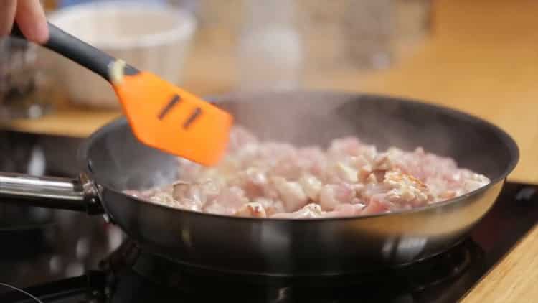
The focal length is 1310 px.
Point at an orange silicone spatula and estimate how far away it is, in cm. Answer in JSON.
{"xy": [151, 103], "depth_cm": 84.9}
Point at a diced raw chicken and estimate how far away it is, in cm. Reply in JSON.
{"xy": [314, 181], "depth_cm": 84.9}
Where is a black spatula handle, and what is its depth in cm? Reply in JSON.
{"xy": [77, 51], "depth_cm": 82.2}
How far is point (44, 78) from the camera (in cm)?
111.5
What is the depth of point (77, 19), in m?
1.181
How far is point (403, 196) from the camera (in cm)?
78.0
